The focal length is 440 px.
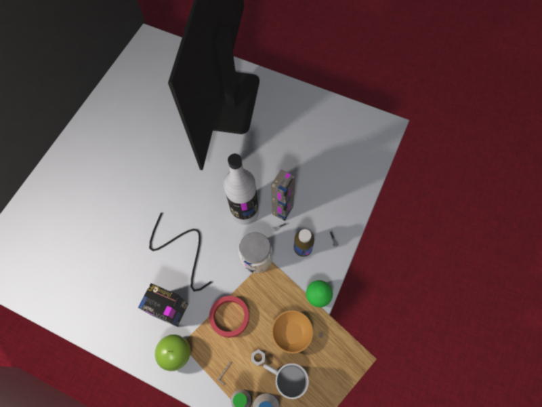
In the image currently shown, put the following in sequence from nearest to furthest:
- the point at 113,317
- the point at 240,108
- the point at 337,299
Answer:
the point at 113,317, the point at 240,108, the point at 337,299

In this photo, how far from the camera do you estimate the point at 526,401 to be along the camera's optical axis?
61.73 inches

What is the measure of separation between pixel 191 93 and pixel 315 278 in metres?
0.55

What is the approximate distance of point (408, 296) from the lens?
172.1 centimetres

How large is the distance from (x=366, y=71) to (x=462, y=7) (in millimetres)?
666

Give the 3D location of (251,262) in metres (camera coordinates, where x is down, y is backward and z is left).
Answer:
(0.143, -1.068, 0.047)

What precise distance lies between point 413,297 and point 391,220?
32.3 cm

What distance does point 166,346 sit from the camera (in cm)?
101.2

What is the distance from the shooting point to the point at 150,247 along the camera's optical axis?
1179 mm

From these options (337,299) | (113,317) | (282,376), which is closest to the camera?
(282,376)

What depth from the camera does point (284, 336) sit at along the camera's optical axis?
108.3cm

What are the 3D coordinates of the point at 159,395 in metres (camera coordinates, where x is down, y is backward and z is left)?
(0.697, -1.601, 0.404)

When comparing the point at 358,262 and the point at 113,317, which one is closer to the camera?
the point at 113,317

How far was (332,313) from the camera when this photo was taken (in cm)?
170.2

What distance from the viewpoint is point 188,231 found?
119.5cm

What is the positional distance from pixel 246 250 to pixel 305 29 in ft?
5.15

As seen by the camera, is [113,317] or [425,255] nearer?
[113,317]

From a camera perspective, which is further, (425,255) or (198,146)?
(425,255)

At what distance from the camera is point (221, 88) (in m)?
1.23

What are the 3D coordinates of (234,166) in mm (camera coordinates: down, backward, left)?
(-79, -940, 77)

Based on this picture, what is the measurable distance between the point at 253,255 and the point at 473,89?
157.9cm

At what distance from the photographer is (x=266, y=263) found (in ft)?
3.60

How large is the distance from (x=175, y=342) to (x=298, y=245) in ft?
1.22
